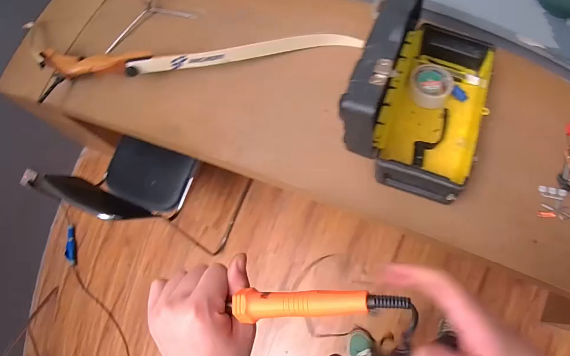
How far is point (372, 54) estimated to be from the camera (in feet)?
1.658

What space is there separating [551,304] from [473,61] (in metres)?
1.167

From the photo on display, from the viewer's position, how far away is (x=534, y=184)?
65.2cm

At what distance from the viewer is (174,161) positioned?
1.237 m

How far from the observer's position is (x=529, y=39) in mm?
679

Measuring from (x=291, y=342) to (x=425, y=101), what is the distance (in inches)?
43.46

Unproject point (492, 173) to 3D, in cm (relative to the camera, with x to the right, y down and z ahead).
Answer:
(44.8, -2.4, 69.6)

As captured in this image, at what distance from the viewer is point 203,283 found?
0.281m

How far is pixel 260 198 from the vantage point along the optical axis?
1605 mm

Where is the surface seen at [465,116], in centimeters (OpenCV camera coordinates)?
(39.4, -15.2, 72.8)

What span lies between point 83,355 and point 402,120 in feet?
6.237

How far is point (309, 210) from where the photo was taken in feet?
5.088

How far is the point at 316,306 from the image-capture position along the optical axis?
0.791 feet

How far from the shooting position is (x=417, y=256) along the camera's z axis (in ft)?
4.475

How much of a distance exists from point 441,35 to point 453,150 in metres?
0.276

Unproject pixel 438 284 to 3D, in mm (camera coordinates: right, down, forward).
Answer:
(121, 84, 257)

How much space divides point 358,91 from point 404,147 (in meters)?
0.287

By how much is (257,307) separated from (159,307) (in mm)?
87
